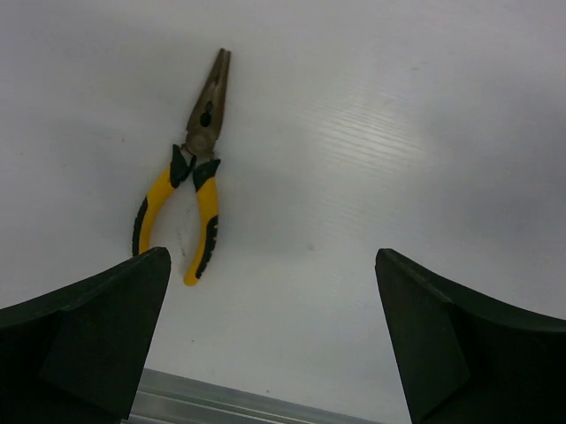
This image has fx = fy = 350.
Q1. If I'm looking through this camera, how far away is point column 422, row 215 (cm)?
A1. Point column 422, row 215 sits about 25.6 cm away.

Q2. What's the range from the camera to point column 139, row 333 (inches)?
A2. Close to 4.7 in.

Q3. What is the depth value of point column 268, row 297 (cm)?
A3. Roughly 27.2 cm.

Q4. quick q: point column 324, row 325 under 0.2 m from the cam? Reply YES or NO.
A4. NO

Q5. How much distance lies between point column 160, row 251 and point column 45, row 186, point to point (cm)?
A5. Around 15.8 cm, point to point.

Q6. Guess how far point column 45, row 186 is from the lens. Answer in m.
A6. It's about 0.242 m away.

